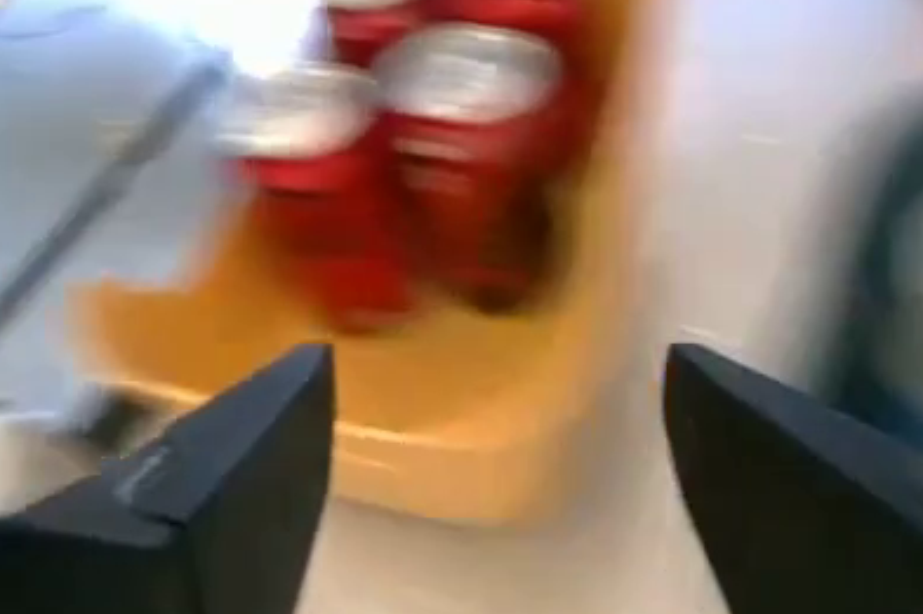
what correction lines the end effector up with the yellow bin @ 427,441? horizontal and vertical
That's 1 cm left and 6 cm down.

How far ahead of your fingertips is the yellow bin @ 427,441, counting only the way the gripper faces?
8 cm or so.

